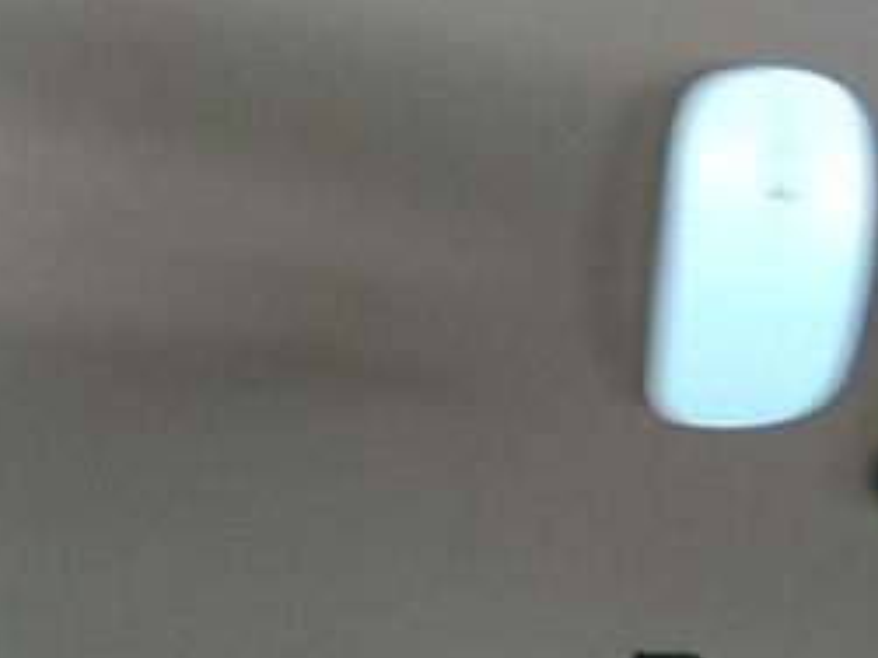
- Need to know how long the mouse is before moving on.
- roughly 11.2 cm
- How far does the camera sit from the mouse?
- roughly 40.4 cm
